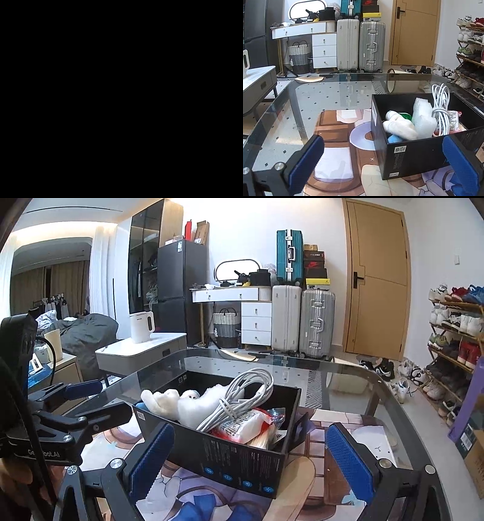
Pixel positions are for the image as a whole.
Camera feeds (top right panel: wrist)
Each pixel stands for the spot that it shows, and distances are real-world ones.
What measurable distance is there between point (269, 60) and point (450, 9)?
9.987 feet

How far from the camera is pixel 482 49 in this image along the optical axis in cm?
114.7

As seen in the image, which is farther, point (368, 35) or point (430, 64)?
point (430, 64)

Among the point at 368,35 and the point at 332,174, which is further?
the point at 368,35

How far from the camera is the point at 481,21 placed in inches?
39.93

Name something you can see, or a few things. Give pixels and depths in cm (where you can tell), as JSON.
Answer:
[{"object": "shoe rack", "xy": [478, 56], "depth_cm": 119.4}, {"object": "coiled white cable", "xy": [441, 102]}, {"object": "white plush toy", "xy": [399, 127], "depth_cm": 14.7}, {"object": "glass table", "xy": [329, 98]}, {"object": "black box", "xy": [421, 154], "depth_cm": 15.0}]

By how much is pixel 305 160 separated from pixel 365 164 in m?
0.138

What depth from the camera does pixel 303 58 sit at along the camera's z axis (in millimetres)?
1871

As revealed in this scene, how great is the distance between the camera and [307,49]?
183.5 centimetres

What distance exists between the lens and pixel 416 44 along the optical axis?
2.307 m

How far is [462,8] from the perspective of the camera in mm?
1430

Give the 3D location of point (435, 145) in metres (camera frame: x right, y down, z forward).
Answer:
(0.084, 0.057, 0.145)

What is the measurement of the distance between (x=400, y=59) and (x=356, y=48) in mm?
977

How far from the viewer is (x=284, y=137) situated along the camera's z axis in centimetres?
24.5

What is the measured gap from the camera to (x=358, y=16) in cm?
167.8

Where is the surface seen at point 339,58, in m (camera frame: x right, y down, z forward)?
(-0.343, -0.536, 1.877)

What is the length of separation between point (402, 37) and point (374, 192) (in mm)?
2480

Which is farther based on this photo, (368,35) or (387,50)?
(387,50)
